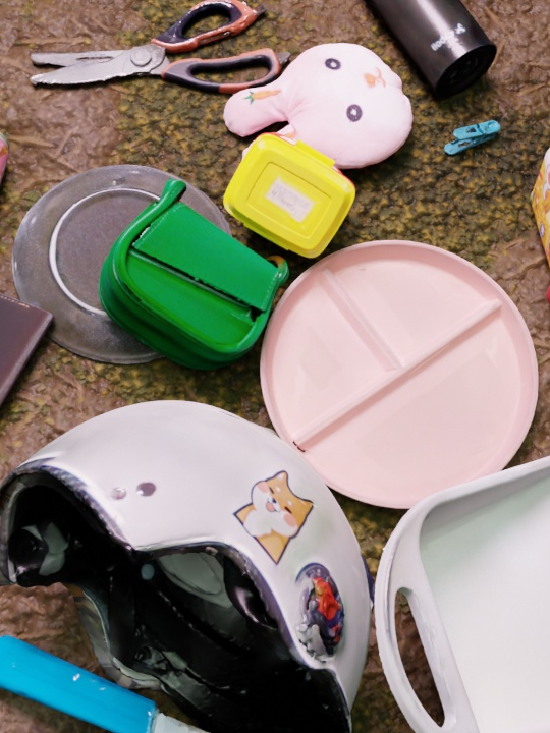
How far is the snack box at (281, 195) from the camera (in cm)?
76.3
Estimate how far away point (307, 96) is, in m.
0.792
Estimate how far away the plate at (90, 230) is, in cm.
76.5
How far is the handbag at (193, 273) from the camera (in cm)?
73.1
